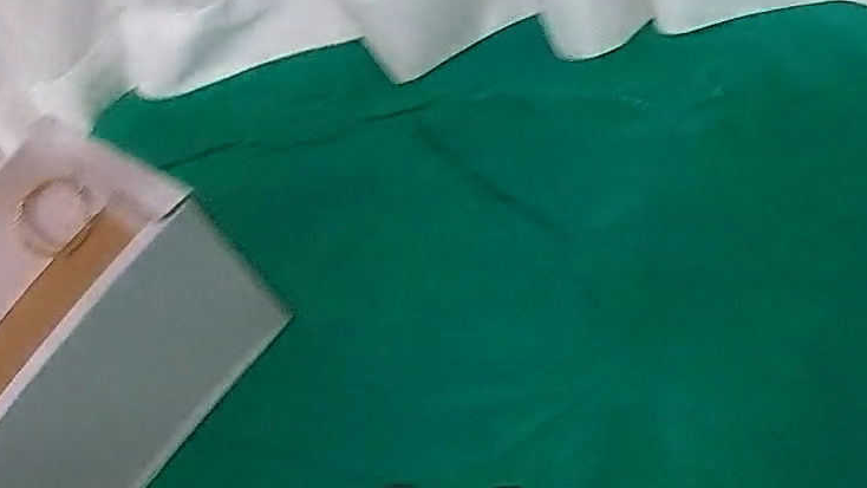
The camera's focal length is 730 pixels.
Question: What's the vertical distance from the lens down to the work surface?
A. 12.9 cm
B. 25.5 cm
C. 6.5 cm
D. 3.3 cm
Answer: B.

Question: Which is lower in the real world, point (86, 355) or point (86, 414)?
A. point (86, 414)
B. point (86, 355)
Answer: A.

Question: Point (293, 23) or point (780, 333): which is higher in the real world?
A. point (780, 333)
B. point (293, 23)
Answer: B.

